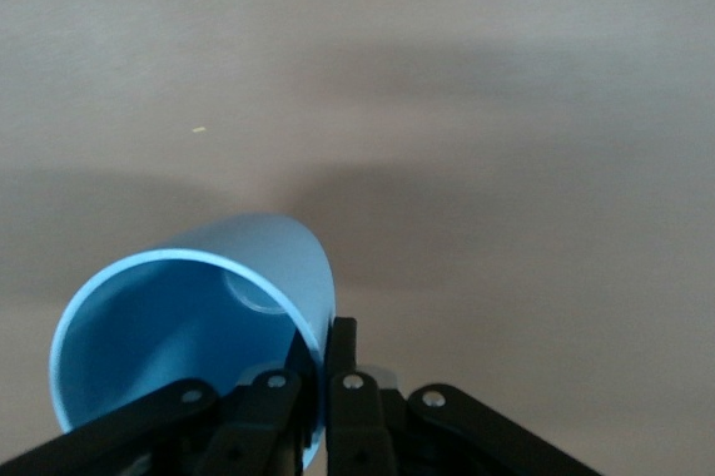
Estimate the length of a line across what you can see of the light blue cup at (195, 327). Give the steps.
Actual size ≈ 7.1 cm
Edges: (66, 308), (325, 346)
Size in the image = √((325 - 66)² + (346 - 308)²) = 262 px
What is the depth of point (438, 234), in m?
0.304
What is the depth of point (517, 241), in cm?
31.2
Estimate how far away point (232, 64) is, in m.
0.263
